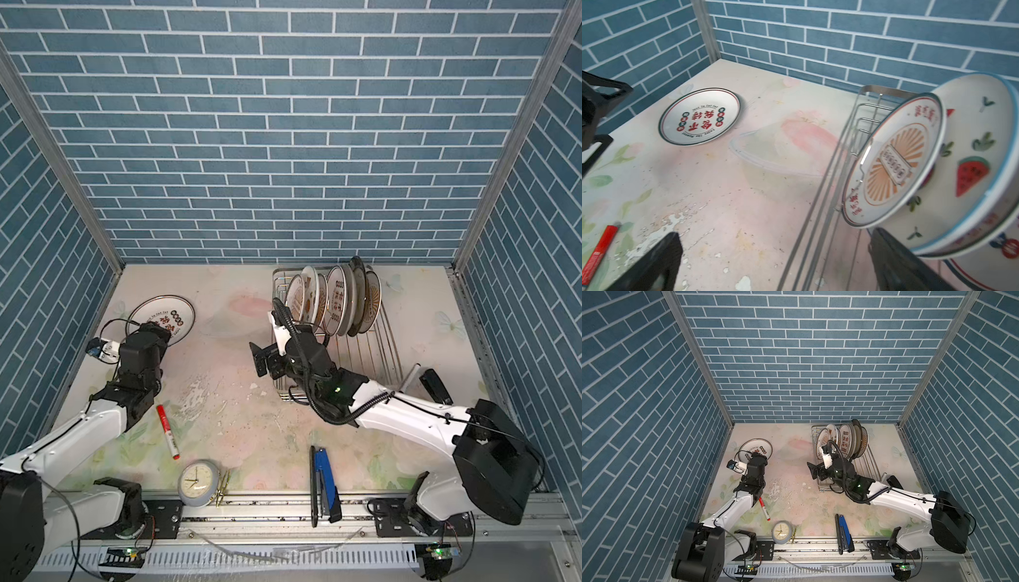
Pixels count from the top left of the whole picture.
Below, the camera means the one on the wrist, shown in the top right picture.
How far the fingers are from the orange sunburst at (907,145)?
0.224 m.

